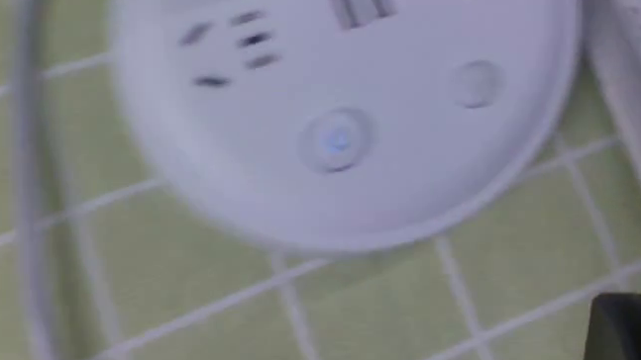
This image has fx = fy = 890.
Q: Estimate the power button @ (x=334, y=139)'s real width, not how big it looks in the image. (Unit: mm) Answer in JSON.
A: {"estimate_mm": 18}
